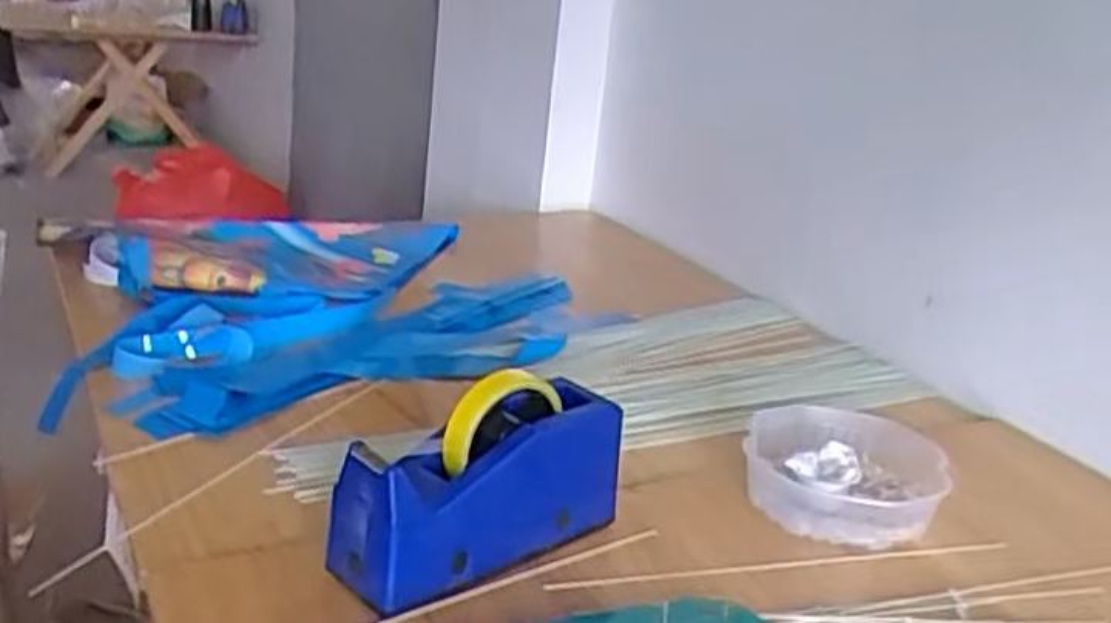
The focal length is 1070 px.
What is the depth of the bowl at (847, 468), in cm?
85.5
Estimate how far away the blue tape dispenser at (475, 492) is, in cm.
70.8
